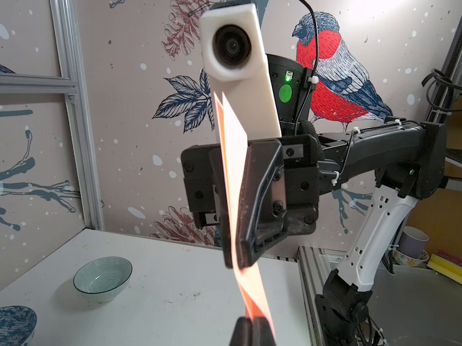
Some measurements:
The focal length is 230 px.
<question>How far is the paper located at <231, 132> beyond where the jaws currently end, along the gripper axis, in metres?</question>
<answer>0.049</answer>
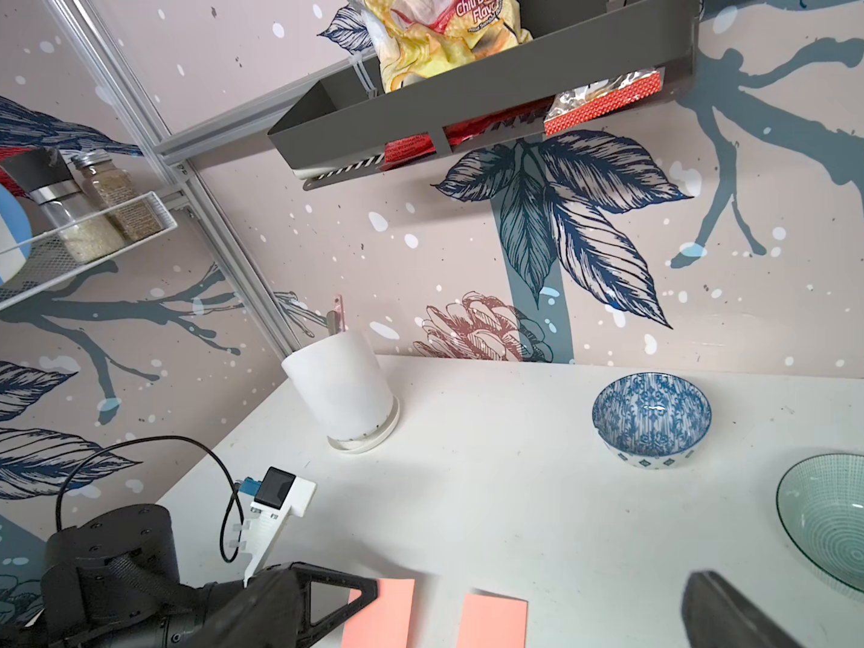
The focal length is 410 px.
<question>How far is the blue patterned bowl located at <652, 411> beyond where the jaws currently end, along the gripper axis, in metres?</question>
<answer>0.345</answer>
